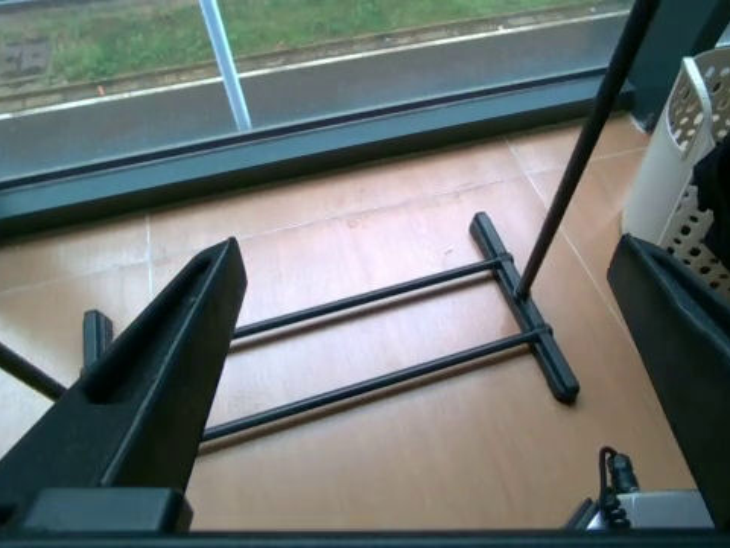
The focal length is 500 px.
Is the point at x=286, y=318 or the point at x=542, y=503 the nearer one? the point at x=542, y=503
is the camera less than 300 cm away from the point at x=81, y=235
Yes or no? yes
What's the depth of the point at x=330, y=218 in this frame? 107.0 cm
Does the point at x=493, y=259 fall at a range of less than 200 cm from the camera? Yes or no? yes
Based on this photo, what's the distance between the point at x=493, y=259 and the point at x=286, y=318? 41.0 cm
Estimate how far the point at x=542, y=503 lies from the point at x=330, y=218 in the physical scene. 66.9 cm
